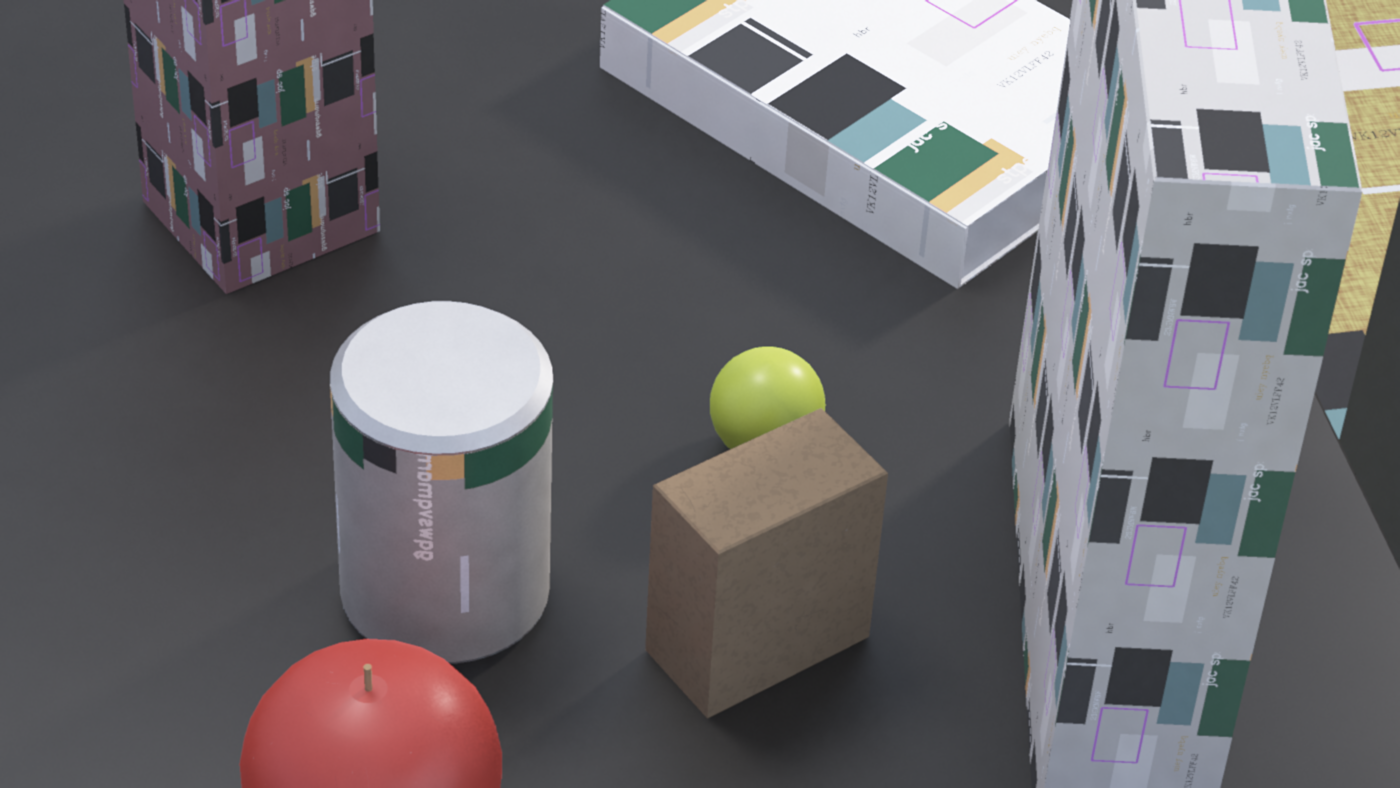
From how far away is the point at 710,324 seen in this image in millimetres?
1257

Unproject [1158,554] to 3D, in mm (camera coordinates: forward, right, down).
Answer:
(980, 140, 49)

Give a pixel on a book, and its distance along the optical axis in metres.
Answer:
(868, 107), 1.309 metres

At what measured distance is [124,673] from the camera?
1112 mm

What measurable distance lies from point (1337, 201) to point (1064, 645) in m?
0.201

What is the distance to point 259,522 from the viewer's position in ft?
3.832

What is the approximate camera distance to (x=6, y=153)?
1314mm

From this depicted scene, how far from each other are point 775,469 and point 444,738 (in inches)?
6.02

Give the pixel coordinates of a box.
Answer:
(763, 561)

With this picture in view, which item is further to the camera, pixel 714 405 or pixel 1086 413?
pixel 714 405

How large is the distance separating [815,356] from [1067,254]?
0.647 ft

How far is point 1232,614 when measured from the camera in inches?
39.28

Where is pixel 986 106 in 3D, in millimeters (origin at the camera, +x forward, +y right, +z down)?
(1313, 117, -117)

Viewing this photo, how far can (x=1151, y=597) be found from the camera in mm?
993

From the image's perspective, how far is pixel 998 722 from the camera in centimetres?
111.3

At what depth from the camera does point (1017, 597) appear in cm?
115.7

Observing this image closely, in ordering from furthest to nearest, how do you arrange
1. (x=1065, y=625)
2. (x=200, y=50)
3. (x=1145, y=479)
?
(x=200, y=50), (x=1065, y=625), (x=1145, y=479)

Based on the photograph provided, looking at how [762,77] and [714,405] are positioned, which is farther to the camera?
[762,77]

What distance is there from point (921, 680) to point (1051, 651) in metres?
0.081
